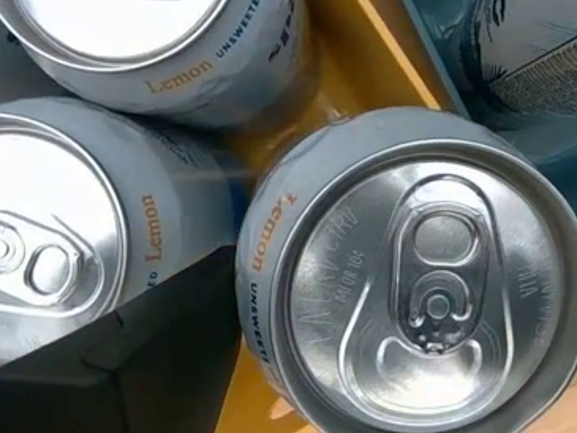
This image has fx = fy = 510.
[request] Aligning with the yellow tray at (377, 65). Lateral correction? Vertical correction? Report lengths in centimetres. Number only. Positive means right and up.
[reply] -0.3, 3.4
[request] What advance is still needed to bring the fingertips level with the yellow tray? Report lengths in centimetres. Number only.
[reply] 6.7
